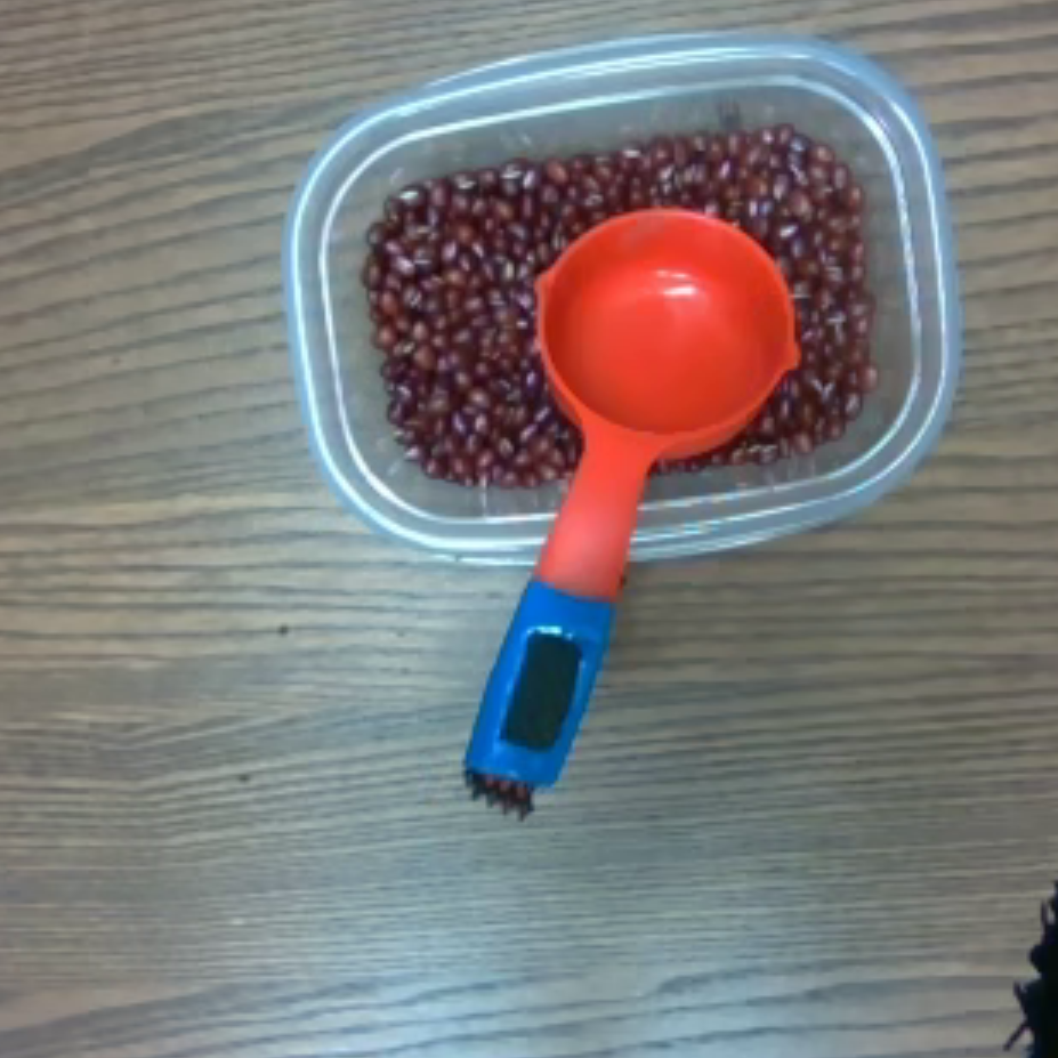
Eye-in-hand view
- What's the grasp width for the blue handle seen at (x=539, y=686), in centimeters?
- approximately 2.2 centimeters
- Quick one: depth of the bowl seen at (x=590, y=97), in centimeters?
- approximately 26.7 centimeters
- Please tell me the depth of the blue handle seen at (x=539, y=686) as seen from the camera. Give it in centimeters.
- approximately 25.6 centimeters
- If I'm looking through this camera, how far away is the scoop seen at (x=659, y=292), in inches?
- approximately 11.3 inches
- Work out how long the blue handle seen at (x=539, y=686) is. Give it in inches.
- approximately 1.7 inches
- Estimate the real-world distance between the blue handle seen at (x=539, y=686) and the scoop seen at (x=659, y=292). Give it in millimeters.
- approximately 106 millimeters
